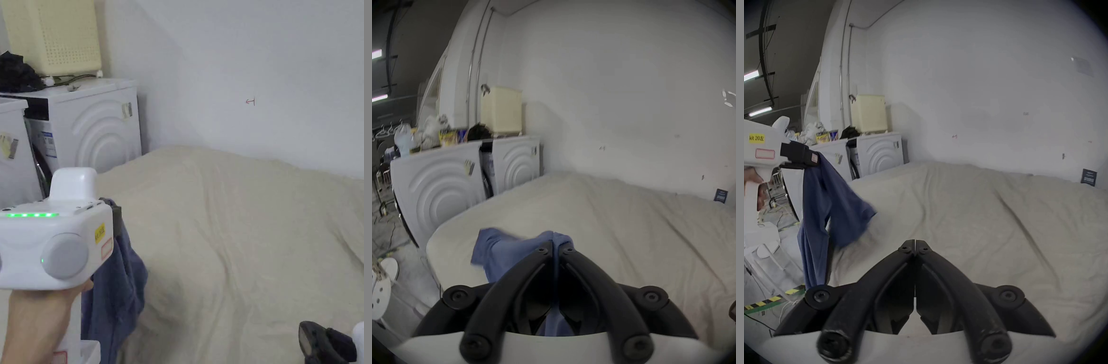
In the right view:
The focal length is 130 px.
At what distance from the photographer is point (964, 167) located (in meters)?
1.07

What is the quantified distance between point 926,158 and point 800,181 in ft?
4.05

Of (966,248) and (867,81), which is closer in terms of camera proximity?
(966,248)

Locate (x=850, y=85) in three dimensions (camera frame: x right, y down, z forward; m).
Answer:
(-1.126, -1.497, 1.494)

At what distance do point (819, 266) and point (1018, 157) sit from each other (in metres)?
1.28

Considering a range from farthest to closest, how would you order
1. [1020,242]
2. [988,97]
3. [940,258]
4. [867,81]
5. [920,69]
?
[867,81]
[920,69]
[988,97]
[1020,242]
[940,258]

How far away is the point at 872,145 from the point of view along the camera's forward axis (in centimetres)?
116.4

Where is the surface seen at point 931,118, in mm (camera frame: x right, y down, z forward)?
(59, -654, 1297)

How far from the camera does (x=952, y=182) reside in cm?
76.1

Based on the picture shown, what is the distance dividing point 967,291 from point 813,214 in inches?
12.88

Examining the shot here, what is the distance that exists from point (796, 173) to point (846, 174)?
1.410 feet

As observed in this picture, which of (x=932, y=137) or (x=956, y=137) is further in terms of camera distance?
(x=932, y=137)

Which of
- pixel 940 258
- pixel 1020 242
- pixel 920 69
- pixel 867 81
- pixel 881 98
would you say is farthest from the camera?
pixel 867 81

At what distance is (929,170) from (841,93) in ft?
5.89

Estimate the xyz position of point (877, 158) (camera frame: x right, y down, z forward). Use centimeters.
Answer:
(-46.9, -22.4, 122.8)

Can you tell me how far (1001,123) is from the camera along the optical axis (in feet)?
3.00

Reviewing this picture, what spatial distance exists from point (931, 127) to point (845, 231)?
4.164 ft

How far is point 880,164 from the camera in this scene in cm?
127.0

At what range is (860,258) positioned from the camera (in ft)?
0.97

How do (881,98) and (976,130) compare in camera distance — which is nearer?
(976,130)

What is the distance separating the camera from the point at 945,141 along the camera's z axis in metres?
1.28

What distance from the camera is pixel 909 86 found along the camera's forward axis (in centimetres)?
129.9

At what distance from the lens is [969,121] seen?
1.08 m
